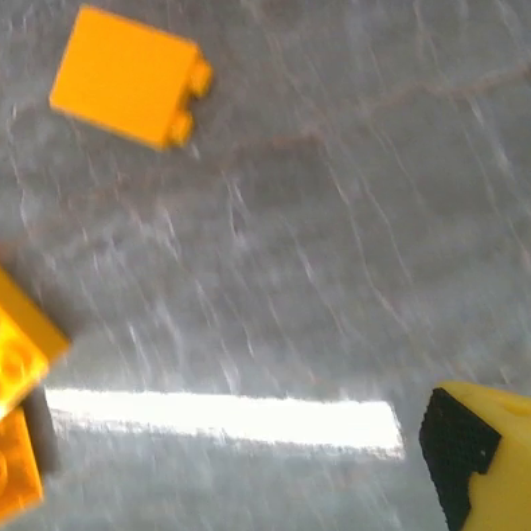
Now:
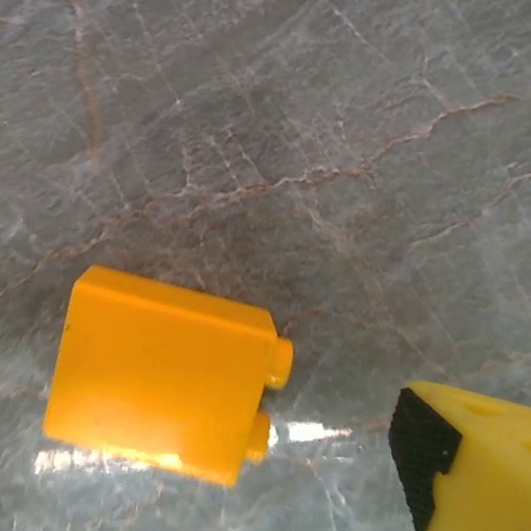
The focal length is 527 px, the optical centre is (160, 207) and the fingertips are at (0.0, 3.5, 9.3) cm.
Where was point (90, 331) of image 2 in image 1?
[86, 37]
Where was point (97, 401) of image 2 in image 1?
[84, 84]
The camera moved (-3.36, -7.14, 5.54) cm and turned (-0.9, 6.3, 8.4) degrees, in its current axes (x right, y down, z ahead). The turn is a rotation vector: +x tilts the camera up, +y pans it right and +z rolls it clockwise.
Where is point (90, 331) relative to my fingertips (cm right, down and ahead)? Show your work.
Match in image 1: (86, 37)
Lens distortion: small
With the camera's turn undone = (86, 37) rotated by (0.9, -6.3, -8.4) degrees = (0, 41)
Disparity in y = 41 - 331 = -290 px
Pixels from centre = 41 - 207 = -166 px
Depth = (focal length * move down - pixels from centre * move ahead) / disparity = (527 * (-7.14) - (-166) * 5.54) / (-290) = (-3762.78 - (-919.64)) / (-290) = -2843.14 / (-290) = 9.8 cm
Right of the camera = (x - centre x) * depth / focal length = (90 - 160) * 9.8 / 527 = -1.3 cm
Down from the camera = (y - centre y) * depth / focal length = (331 - 207) * 9.8 / 527 = 2.3 cm
From the fingertips = (right, down, depth) - fingertips = (-1.3, 2.3, 9.8) - (0.0, 3.5, 9.3) = (-1.3, -1.2, 0.5) cm
If I closed now, would that point be between the fingertips? maybe
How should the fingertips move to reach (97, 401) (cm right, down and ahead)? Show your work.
Match in image 1: (84, 84)
Lens distortion: small
With the camera's turn undone = (84, 84) rotated by (0.9, -6.3, -8.4) degrees = (5, 89)
Disparity in y = 89 - 401 = -312 px
Pixels from centre = 89 - 207 = -118 px
Depth = (focal length * move down - pixels from centre * move ahead) / disparity = (527 * (-7.14) - (-118) * 5.54) / (-312) = (-3762.78 - (-653.72)) / (-312) = -3109.06 / (-312) = 10.0 cm
Right of the camera = (x - centre x) * depth / focal length = (97 - 160) * 10.0 / 527 = -1.2 cm
Down from the camera = (y - centre y) * depth / focal length = (401 - 207) * 10.0 / 527 = 3.7 cm
From the fingertips = (right, down, depth) - fingertips = (-1.2, 3.7, 10.0) - (0.0, 3.5, 9.3) = (-1.2, 0.2, 0.7) cm
If I closed now, would that point be between the fingertips? maybe
